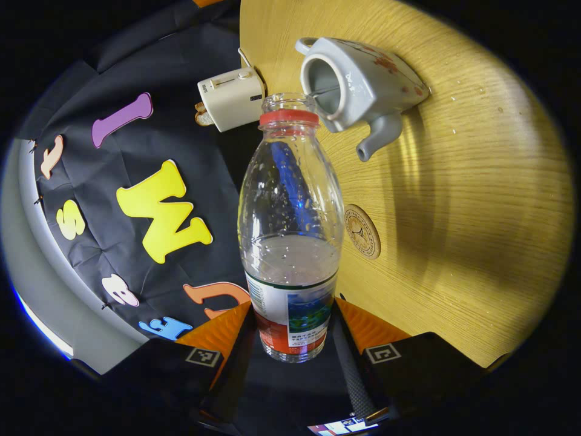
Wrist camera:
viewer distance to the bottle (centimeters)	8.8
the bottle measured width (centimeters)	5.5
